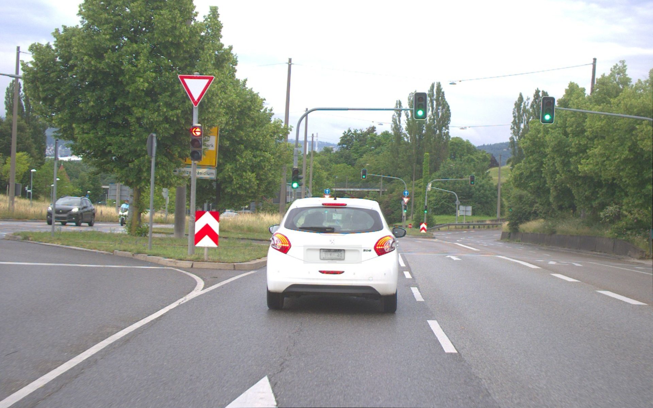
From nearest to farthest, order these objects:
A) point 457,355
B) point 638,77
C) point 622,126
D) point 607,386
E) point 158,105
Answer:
point 607,386 < point 457,355 < point 158,105 < point 622,126 < point 638,77

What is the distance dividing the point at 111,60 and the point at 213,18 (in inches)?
154

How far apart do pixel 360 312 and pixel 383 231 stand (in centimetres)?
136

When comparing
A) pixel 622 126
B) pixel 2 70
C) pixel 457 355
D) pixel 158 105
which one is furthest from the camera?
pixel 622 126

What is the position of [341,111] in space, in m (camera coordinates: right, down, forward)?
(0.70, -3.49, 46.08)

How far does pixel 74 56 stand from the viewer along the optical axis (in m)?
38.4

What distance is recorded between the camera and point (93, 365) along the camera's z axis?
1013 centimetres

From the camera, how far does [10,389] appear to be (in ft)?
28.7

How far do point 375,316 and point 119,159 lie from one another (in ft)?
81.1

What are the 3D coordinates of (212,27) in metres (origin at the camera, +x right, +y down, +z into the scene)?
(-3.64, -5.54, 37.78)

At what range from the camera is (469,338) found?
12593 millimetres

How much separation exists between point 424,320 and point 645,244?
1626 inches

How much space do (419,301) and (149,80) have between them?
21.2 meters

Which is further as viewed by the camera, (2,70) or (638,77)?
(638,77)

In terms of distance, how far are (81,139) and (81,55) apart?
2.87 metres

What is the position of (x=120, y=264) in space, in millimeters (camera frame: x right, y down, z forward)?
(-4235, 1337, 24194)

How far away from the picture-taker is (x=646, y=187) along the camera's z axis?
52930mm

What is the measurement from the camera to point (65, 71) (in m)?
38.2

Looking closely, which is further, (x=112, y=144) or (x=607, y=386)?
(x=112, y=144)

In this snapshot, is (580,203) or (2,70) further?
(580,203)

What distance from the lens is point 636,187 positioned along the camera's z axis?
62.0m

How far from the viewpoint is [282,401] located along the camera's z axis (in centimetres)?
843

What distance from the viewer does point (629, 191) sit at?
62170mm
